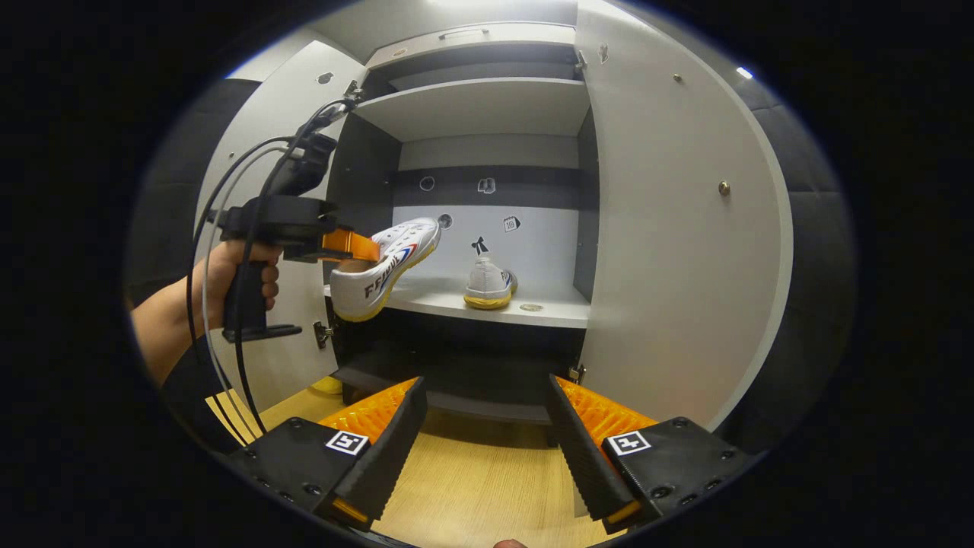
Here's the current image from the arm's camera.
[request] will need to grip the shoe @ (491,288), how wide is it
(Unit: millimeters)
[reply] 67 mm
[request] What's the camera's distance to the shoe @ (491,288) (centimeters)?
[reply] 34.0 cm
